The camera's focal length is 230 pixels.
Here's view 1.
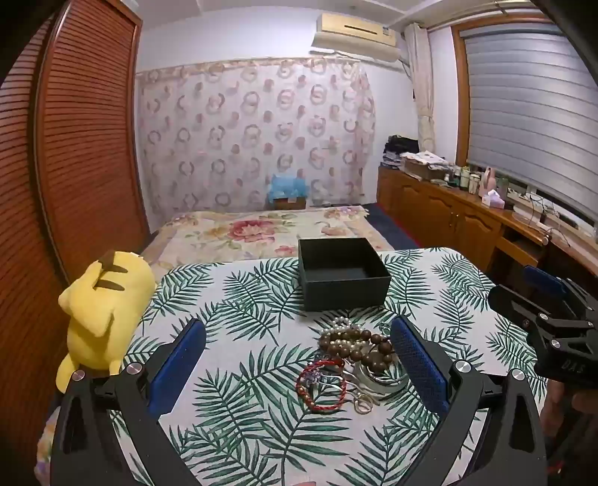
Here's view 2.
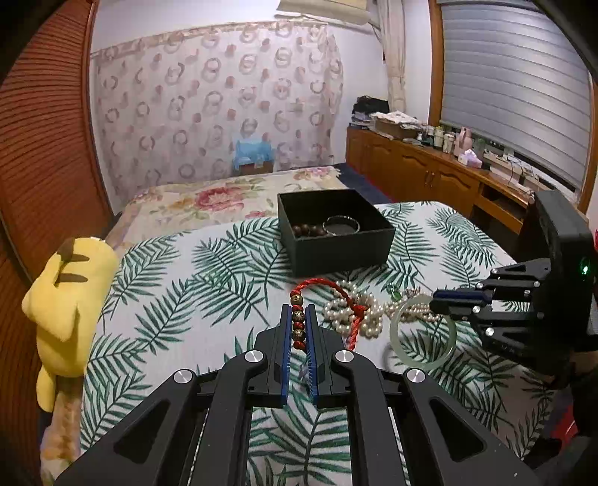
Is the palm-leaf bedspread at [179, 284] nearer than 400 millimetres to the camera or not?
yes
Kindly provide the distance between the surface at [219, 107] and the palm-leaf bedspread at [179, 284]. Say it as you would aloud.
one thousand nine hundred sixty-five millimetres
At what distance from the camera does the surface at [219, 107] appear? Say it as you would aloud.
one thousand six hundred eighteen millimetres
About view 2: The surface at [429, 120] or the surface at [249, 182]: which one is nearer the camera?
the surface at [249, 182]
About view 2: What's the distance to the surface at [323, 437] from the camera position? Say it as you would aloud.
one hundred thirty-six millimetres
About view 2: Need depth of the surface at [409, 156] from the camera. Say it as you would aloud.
one thousand four hundred sixty-nine millimetres
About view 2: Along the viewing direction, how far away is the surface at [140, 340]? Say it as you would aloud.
one hundred ninety-four millimetres
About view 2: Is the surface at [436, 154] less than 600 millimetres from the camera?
no
